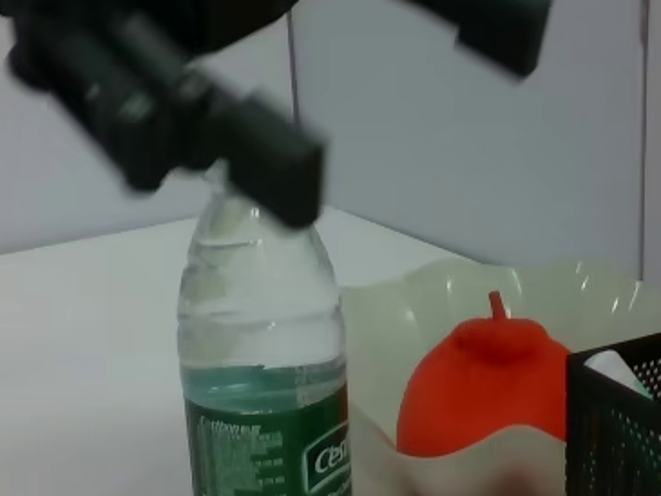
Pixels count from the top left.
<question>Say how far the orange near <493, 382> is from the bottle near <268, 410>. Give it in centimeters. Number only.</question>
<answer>11.5</answer>
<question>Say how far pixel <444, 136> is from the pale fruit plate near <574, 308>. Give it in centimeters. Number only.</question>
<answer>24.0</answer>
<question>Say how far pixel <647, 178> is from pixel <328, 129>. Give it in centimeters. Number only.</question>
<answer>37.5</answer>
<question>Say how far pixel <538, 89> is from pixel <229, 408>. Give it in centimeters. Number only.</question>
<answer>38.2</answer>
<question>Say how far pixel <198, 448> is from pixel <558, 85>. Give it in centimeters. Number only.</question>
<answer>37.5</answer>
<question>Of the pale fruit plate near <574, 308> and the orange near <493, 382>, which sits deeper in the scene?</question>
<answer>pale fruit plate</answer>
